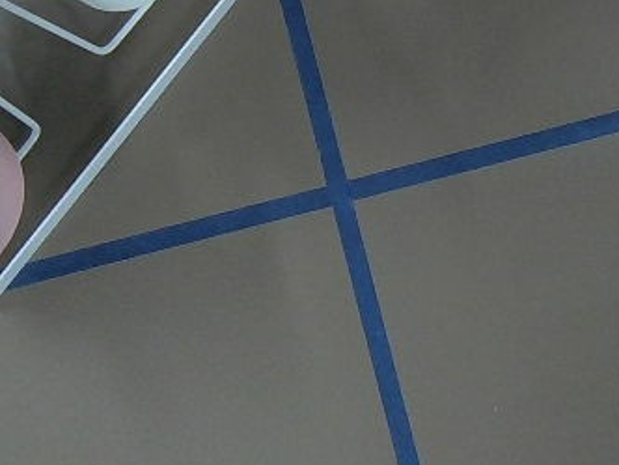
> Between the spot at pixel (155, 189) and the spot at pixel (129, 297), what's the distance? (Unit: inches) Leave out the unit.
2.1
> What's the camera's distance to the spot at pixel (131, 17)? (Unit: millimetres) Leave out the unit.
428
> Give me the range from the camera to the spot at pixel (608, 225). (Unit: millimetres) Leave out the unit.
406
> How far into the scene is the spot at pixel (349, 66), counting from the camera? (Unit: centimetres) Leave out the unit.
42.2
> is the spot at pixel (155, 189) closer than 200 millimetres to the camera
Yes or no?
no
